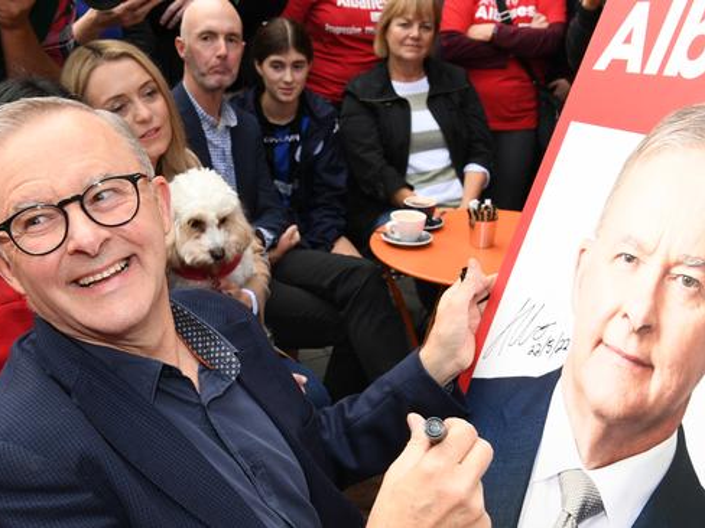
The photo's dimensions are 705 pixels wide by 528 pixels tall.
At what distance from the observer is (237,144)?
308 centimetres

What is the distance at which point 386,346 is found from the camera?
2.95 metres

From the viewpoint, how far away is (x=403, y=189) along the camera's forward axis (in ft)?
11.7

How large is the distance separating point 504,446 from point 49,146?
878 mm

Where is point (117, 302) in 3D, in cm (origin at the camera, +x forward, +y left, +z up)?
(114, 37, -6)

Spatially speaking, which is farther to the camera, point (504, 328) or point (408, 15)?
point (408, 15)

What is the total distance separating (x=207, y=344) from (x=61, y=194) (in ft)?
1.39

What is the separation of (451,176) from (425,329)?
0.80 m

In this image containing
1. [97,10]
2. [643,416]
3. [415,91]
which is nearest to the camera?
[643,416]

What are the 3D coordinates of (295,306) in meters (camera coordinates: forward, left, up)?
(2.90, 0.23, -0.17)

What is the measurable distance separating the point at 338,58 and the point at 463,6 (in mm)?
718

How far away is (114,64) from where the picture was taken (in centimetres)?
235

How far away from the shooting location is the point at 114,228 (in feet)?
3.75

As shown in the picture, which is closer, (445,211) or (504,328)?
(504,328)

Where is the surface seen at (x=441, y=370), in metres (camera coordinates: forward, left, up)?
(1.36, -0.16, -0.20)

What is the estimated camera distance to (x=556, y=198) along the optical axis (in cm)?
124

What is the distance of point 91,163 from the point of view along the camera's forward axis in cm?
113

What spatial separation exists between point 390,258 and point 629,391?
1.79 metres

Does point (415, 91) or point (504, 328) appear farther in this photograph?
point (415, 91)

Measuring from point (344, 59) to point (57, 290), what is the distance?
299cm

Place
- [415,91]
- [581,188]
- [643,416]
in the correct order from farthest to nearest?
[415,91] → [581,188] → [643,416]

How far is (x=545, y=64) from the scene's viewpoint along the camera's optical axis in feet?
13.3

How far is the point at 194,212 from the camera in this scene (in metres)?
2.53
